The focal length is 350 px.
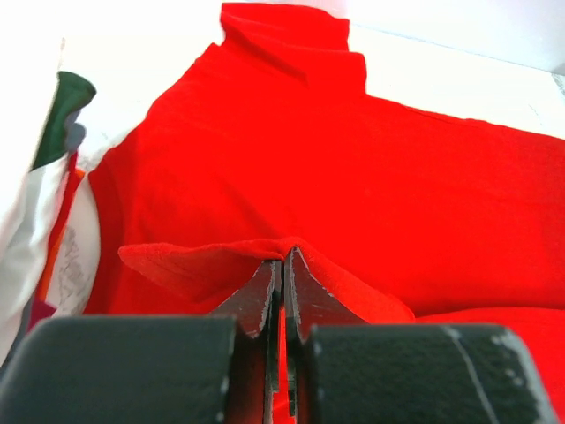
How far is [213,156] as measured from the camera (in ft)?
1.08

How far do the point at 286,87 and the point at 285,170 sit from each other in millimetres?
103

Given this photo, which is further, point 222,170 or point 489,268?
point 489,268

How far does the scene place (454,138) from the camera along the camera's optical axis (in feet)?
1.43

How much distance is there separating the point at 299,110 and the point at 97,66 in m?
0.21

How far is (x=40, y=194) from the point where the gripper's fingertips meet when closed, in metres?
0.12

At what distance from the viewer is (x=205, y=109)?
0.35 m

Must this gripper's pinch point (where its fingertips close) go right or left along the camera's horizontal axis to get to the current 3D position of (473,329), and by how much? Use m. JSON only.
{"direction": "right", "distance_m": 0.020}

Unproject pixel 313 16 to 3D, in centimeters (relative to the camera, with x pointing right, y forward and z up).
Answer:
(3.3, 42.9, 24.6)

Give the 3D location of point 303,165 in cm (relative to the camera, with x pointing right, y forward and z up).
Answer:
(1.6, 35.6, 4.9)

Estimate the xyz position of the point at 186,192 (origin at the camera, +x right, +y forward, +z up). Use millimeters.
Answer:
(-91, 311, 19)

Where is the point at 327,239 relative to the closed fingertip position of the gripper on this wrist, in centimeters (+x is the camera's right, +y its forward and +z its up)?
(4.1, 18.6, -0.7)

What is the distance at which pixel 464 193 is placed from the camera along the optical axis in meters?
0.41

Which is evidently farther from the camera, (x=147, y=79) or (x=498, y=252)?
(x=498, y=252)

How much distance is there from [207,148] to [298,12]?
225 millimetres

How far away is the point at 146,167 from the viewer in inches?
12.09

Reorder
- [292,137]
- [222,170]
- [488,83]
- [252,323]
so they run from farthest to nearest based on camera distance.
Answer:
1. [488,83]
2. [292,137]
3. [222,170]
4. [252,323]

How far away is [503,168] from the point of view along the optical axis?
443 millimetres

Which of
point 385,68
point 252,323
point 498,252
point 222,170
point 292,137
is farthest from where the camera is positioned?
point 385,68

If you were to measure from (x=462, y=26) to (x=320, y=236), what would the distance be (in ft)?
1.23

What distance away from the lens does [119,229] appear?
28.7 cm

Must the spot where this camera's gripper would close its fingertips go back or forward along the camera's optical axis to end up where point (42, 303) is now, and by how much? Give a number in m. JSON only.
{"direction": "forward", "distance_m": 0.067}

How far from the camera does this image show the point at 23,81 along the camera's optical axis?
171 millimetres

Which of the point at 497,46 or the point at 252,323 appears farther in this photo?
the point at 497,46

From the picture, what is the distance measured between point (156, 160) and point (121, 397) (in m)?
0.31

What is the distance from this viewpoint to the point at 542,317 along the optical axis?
14.85 inches

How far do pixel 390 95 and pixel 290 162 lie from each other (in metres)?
0.18
